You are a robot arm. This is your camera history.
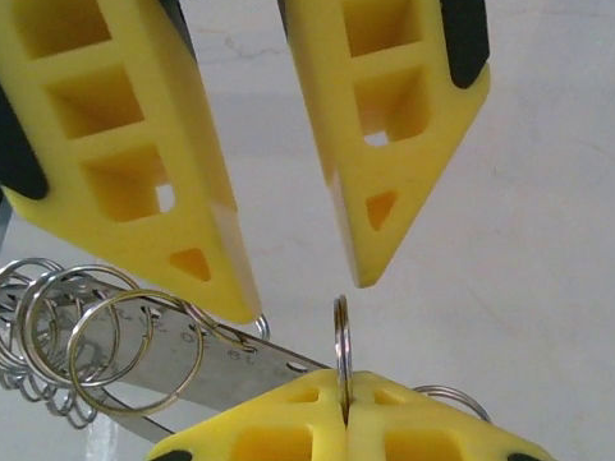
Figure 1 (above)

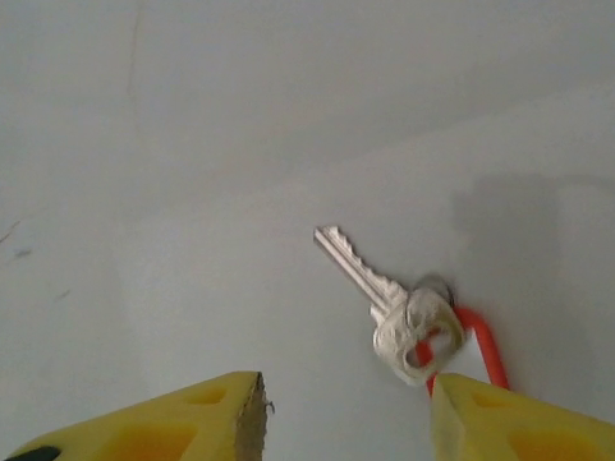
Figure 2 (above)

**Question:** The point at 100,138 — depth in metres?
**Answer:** 0.182 m or so.

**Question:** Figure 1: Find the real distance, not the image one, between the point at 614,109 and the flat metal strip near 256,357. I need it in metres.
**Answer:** 0.325 m

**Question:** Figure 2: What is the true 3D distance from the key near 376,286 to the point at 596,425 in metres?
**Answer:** Around 0.082 m, point to point.

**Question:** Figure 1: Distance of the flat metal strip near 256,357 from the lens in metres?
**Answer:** The depth is 0.164 m.

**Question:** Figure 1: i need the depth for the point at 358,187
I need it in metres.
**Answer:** 0.074 m from the camera.

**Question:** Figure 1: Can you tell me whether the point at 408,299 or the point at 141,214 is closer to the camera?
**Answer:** That would be the point at 141,214.

